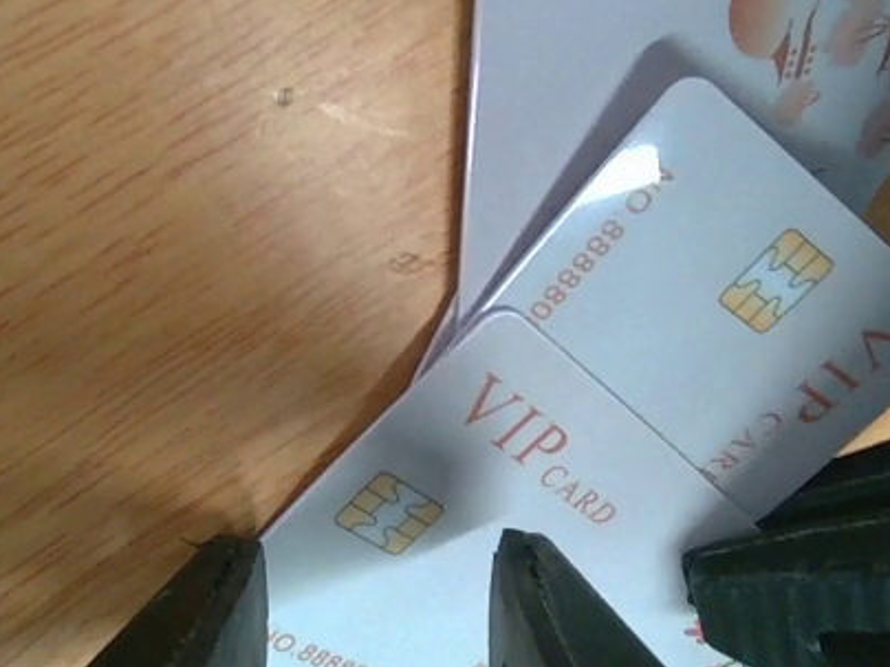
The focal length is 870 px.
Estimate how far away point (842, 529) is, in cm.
10.0
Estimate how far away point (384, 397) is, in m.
0.095
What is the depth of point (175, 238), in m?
0.076
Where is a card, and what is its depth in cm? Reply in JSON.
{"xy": [703, 276], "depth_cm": 9.5}
